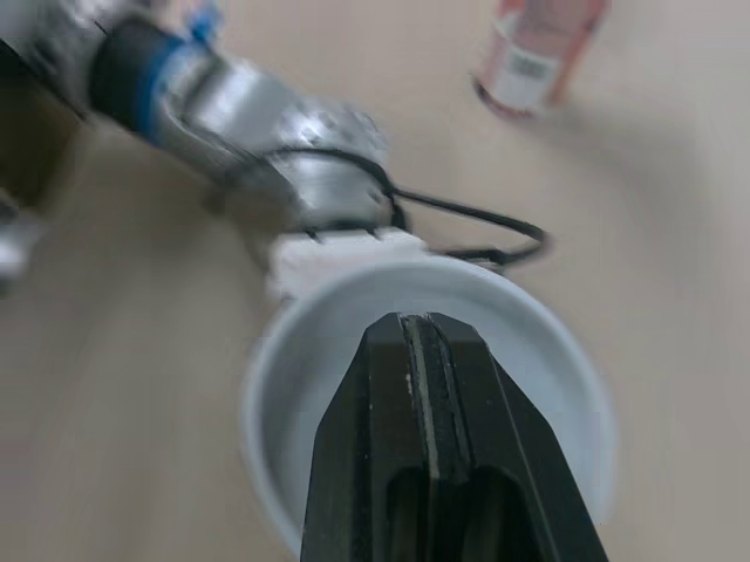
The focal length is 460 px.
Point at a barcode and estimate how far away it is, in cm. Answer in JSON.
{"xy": [527, 67], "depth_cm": 30.5}
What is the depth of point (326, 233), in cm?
20.4
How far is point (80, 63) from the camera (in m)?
0.226
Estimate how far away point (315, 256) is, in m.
0.177
